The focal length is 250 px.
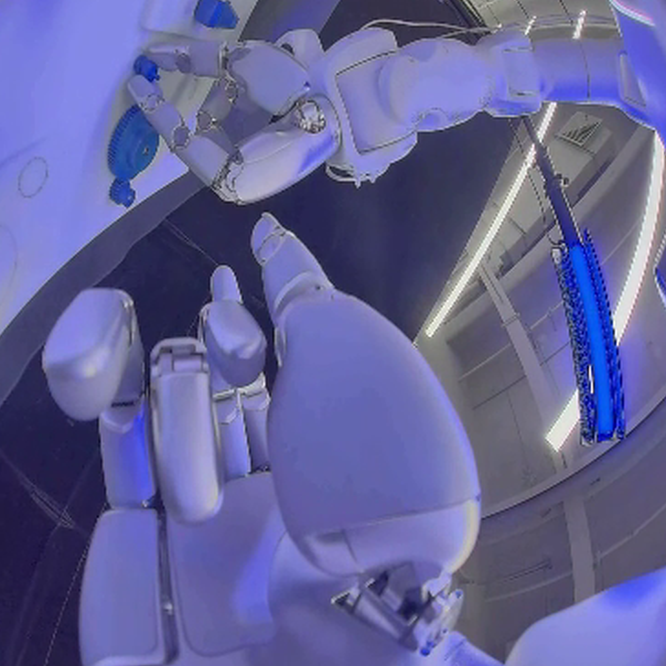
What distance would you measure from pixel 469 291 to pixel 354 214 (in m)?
2.404

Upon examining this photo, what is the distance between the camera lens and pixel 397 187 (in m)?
0.857

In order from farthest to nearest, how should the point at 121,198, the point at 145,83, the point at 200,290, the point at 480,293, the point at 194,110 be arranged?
the point at 480,293
the point at 200,290
the point at 194,110
the point at 121,198
the point at 145,83

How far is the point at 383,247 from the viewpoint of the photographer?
0.981 metres

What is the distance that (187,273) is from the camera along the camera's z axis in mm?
760

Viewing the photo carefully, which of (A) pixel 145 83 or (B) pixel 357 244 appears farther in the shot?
(B) pixel 357 244

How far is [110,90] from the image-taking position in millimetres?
92

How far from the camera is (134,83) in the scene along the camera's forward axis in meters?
0.105

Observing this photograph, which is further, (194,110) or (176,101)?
(194,110)

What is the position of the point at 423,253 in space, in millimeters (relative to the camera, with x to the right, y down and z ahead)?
(400, -272, 1028)

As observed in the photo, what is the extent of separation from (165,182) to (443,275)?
3.743 ft

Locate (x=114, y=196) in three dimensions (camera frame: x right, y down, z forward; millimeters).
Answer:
(-197, -102, 154)

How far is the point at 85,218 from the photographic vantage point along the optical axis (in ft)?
0.441

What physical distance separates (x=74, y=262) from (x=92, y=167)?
84 millimetres

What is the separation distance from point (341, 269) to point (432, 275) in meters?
0.443

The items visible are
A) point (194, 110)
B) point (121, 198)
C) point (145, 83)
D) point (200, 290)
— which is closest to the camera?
point (145, 83)

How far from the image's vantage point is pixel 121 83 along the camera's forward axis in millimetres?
98

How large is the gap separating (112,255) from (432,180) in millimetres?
1004

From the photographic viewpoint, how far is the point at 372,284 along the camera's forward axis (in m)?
1.066

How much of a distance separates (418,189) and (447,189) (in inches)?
5.42

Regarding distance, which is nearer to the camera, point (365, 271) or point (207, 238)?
point (207, 238)

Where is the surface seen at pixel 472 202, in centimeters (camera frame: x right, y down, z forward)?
(62.4, -44.2, 93.9)

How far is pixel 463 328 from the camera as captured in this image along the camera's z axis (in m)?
2.822
